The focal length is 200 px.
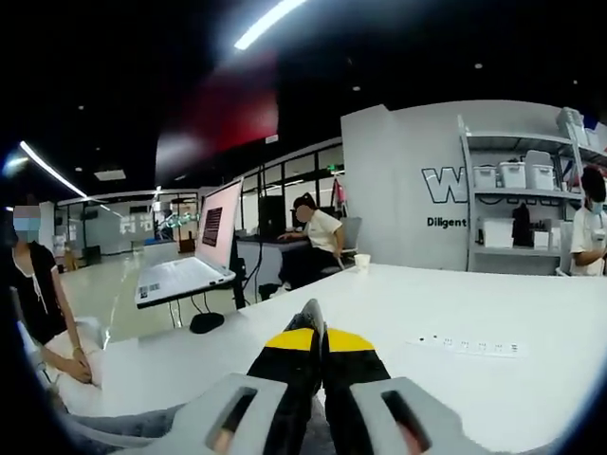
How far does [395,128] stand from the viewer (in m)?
2.290

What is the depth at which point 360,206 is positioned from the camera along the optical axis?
8.789ft

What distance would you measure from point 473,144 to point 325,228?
1942 millimetres

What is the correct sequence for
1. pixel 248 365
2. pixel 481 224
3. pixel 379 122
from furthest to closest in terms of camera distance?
pixel 379 122, pixel 481 224, pixel 248 365

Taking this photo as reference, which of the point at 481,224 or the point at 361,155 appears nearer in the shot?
the point at 481,224

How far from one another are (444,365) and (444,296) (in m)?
0.347

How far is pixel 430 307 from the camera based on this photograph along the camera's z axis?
1.561 feet

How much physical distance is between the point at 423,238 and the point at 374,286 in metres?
1.993

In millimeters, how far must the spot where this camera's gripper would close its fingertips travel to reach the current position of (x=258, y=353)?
303

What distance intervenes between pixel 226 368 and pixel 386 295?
1.697 ft

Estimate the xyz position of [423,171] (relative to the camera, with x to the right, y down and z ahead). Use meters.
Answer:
(1.386, -0.845, 2.193)

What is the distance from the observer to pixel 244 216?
5303 millimetres

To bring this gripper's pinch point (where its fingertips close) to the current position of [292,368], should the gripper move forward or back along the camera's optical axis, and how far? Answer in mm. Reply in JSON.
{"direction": "back", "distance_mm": 61}

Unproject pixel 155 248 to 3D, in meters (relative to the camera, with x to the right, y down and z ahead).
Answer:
(-2.818, 0.206, 2.696)

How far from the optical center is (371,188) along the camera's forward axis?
2.569 meters

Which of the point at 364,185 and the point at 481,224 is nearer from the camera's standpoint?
the point at 481,224

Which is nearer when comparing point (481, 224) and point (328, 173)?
point (481, 224)

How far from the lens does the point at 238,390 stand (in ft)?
0.157

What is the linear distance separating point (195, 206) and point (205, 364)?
574.7 cm

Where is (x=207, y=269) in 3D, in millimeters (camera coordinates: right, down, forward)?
(-298, 90, 493)

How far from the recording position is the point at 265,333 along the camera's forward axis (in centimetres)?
41.9

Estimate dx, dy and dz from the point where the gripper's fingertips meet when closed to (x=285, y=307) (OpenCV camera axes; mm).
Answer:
(-100, 153, 434)

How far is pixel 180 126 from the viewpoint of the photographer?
0.480 m

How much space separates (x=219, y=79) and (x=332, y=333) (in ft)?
2.212

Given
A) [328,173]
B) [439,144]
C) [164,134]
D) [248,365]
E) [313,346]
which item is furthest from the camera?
[328,173]

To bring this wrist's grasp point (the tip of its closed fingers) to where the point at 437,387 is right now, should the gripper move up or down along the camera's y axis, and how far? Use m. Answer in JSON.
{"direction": "down", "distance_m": 0.177}

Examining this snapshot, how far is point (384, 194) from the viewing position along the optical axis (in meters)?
2.488
